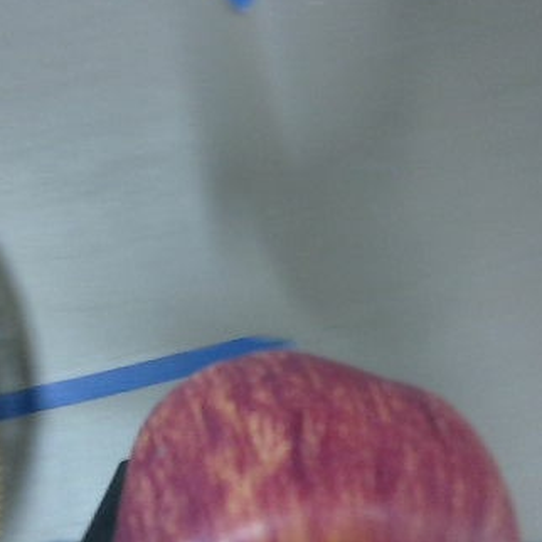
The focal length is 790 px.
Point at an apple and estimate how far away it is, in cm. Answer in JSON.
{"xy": [315, 507], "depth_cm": 9.8}
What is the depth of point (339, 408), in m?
0.109
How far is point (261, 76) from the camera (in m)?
0.273
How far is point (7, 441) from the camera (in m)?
0.300
